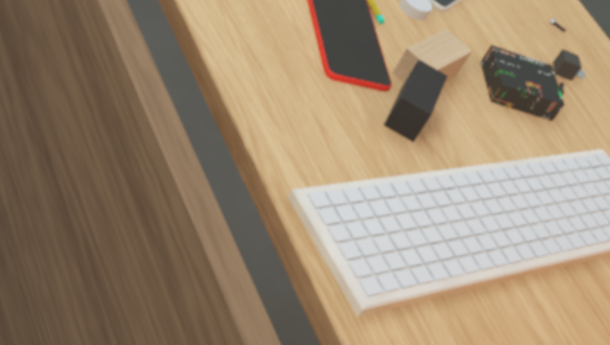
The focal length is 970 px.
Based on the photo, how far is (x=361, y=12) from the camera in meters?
1.094

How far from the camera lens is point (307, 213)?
83.1 centimetres

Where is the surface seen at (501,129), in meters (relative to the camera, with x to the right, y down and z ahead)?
(0.218, -0.048, 1.062)

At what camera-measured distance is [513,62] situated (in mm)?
1113

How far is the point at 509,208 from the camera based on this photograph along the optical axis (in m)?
0.939

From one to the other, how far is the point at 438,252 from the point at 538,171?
20.8 centimetres

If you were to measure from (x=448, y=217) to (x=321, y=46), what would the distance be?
0.797ft

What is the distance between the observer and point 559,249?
92.6cm

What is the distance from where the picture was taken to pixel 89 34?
0.658 metres

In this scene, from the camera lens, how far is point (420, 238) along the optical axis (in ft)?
2.818

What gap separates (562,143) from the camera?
1091 mm

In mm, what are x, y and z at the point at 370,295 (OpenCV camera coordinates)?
(54, 101, 789)

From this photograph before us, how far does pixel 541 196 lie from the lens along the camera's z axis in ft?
3.197

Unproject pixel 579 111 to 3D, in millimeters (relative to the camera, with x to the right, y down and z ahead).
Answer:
(333, -75, 1156)
